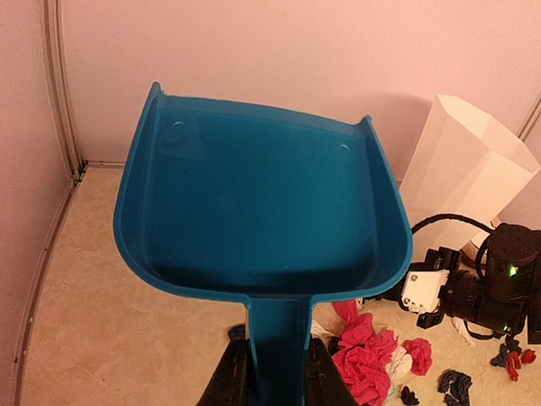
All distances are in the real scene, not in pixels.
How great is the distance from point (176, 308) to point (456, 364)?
1.535 feet

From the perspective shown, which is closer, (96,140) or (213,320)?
(213,320)

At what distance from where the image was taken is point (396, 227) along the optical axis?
122 mm

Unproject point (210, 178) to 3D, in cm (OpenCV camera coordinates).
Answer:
(-2.7, -1.1, 12.8)

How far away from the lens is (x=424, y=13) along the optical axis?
0.438 meters

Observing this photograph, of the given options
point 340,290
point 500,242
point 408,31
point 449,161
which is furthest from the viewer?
point 408,31

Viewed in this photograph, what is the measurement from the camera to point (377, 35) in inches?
18.50

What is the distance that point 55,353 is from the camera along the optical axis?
29.4 cm

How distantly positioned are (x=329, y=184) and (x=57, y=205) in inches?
22.46

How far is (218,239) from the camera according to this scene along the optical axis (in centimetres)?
11.6

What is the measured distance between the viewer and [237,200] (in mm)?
126

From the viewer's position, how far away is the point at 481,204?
38.2 cm

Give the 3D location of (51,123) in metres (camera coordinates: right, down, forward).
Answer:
(-0.414, -0.150, 0.445)

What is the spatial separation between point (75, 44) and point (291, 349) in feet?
1.875

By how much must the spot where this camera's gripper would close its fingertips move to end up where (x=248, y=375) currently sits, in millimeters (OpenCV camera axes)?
(-8, -4, -22)

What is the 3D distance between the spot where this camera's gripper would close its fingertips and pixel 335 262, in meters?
0.046

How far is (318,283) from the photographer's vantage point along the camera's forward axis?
0.116 meters

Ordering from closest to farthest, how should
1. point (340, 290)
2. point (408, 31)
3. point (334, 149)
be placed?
point (340, 290), point (334, 149), point (408, 31)

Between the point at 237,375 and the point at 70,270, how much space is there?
1.460 ft

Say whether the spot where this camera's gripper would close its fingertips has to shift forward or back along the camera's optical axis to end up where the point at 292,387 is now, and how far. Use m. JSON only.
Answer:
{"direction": "back", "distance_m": 0.029}

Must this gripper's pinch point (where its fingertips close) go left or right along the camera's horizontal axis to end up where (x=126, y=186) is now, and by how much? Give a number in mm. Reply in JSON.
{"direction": "left", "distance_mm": 54}

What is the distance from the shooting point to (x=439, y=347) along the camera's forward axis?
413 mm

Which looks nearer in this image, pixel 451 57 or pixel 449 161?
pixel 449 161

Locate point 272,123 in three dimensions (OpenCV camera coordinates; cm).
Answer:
(0.1, -4.1, 14.9)

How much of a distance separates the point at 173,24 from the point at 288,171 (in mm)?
430

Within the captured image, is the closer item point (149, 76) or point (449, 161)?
point (449, 161)

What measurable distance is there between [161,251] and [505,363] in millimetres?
633
